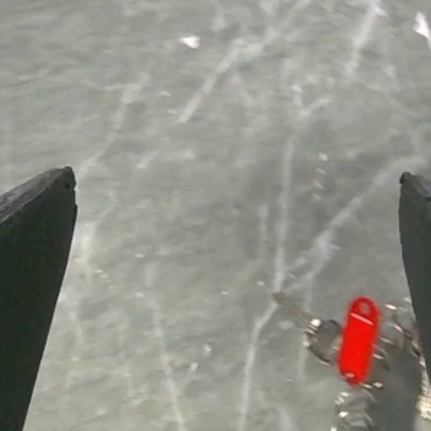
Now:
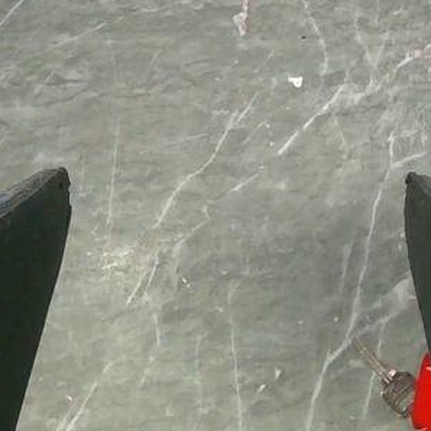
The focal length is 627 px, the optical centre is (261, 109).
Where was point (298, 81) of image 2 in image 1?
[193, 41]
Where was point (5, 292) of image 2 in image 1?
on the gripper
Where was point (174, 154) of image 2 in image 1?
[70, 139]
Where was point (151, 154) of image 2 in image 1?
[45, 143]
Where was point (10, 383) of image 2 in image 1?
on the gripper
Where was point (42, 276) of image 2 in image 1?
on the gripper
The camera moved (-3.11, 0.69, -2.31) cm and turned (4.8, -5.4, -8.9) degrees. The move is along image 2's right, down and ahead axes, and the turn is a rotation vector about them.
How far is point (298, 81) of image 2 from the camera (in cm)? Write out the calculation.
Match in image 1: (193, 41)
Lens distortion: small
Without the rotation = (193, 41) rotated by (-4.8, 5.4, 8.9) degrees = (260, 89)
Parallax in x = 260 − 298 = -38 px
Pixels from centre = 260 − 261 = -1 px
Depth = (focal length × move right − pixels from centre × move ahead) ÷ parallax = (627 × (-3.11) − (-1) × (-2.31)) ÷ (-38) = (-1949.97 − 2.31) ÷ (-38) = -1952.28 ÷ (-38) = 51.4 cm
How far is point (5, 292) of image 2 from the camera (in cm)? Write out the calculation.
Match in image 1: it moves with the camera, so can't triangulate
Estimated depth ≈ 11.0 cm
